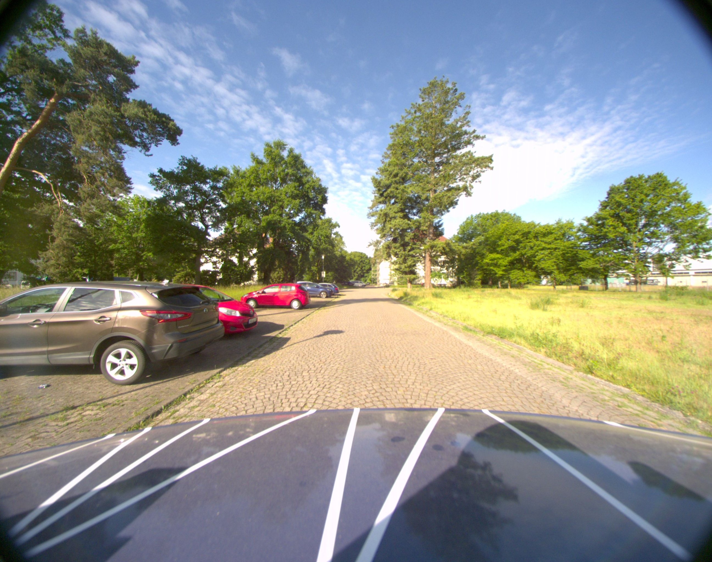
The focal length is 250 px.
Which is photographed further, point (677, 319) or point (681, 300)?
point (681, 300)

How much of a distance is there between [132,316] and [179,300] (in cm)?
84

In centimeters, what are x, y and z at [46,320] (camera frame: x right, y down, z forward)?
(-465, 55, 374)

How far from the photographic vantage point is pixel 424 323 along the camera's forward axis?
32.2ft

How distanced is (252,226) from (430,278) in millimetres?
31320

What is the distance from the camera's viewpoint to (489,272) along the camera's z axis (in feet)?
154

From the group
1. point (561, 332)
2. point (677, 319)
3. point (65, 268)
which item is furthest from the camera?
point (65, 268)

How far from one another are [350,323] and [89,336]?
23.5ft

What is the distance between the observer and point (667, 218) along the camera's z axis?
22077 millimetres

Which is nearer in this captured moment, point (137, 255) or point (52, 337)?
point (52, 337)

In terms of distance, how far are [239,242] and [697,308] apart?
41.0 m

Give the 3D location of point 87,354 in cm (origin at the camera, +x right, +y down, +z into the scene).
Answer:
(-396, 104, 368)

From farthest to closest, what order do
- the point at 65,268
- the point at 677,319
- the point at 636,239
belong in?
the point at 636,239 → the point at 65,268 → the point at 677,319

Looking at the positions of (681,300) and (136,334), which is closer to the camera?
(136,334)

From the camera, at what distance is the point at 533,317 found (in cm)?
1030

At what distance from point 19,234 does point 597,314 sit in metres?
39.4

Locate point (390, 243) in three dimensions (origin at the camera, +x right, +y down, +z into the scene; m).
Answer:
(4.78, -5.81, 36.43)

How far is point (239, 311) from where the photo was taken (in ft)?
23.7

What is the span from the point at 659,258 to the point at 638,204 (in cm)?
571

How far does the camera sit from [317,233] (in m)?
43.7

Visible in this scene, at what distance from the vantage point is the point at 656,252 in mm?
23158

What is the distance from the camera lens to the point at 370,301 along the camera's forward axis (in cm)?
2037

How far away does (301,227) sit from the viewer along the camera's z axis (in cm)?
4649
